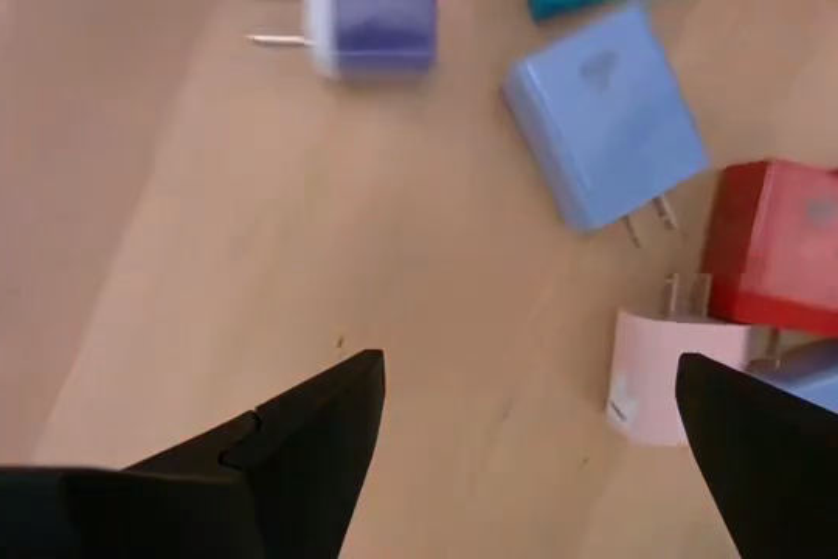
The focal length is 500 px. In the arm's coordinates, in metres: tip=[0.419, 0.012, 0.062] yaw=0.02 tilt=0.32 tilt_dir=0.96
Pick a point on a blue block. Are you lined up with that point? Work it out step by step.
Blue block: at (593, 92)
Spot straight below the gripper: (476, 322)
Offset right in the picture ≈ 0.028 m
Offset up in the picture ≈ 0.070 m
Picture right, in the arm's axes = (cos(yaw), sin(yaw)) = (cos(0.02), sin(0.02)) = (1.000, 0.020)
Picture up, in the arm's axes = (-sin(yaw), cos(yaw)) = (-0.020, 1.000)
Move = offset right · picture right + offset up · picture up = 0.028 · (1.000, 0.020) + 0.070 · (-0.020, 1.000) = (0.027, 0.071) m
Target = tip + move = (0.419, 0.012) + (0.027, 0.071) = (0.446, 0.083) m
Distance to move = √(0.027² + 0.071²) = 0.076 m
Lined up (within 0.02 m)? 0.076 ≥ 0.02, so no
